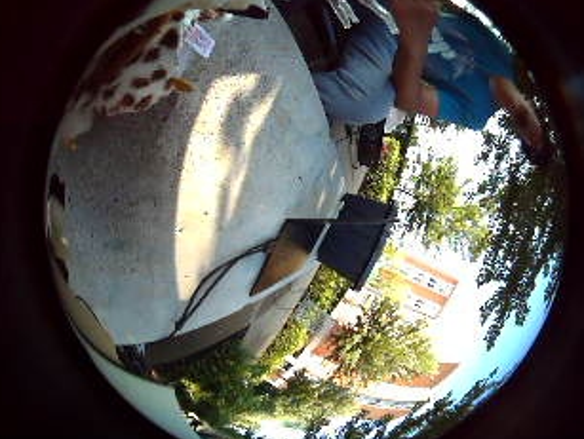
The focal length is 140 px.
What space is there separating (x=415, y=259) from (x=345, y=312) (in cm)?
335.8

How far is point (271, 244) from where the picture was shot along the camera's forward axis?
1.050 ft

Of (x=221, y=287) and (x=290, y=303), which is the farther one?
(x=290, y=303)

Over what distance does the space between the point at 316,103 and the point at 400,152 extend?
5.710 meters

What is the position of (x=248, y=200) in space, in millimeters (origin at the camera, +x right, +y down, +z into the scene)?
(-70, -29, 225)

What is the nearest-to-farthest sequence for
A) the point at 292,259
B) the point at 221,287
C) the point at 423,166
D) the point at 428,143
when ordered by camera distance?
the point at 221,287
the point at 292,259
the point at 428,143
the point at 423,166

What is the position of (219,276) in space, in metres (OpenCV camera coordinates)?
(-0.130, 0.103, 0.237)

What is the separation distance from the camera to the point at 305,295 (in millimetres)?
4242

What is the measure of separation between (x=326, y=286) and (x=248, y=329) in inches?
116.07

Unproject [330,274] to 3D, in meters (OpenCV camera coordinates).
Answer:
(1.137, 1.711, 4.200)

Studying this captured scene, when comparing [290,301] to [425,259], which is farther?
[425,259]

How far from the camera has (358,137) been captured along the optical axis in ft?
2.303

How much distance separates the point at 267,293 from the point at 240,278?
25.0 centimetres

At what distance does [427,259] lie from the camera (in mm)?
3960

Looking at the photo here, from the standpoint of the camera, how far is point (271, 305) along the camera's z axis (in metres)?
2.210

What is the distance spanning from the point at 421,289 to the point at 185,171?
6.695 m

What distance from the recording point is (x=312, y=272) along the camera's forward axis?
12.913ft

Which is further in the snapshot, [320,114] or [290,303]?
[290,303]

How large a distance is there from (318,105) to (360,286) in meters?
0.758

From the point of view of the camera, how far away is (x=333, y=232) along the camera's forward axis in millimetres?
771

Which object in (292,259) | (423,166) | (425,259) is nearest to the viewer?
(292,259)

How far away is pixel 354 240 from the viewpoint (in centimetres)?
69.7

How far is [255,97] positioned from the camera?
0.144 m
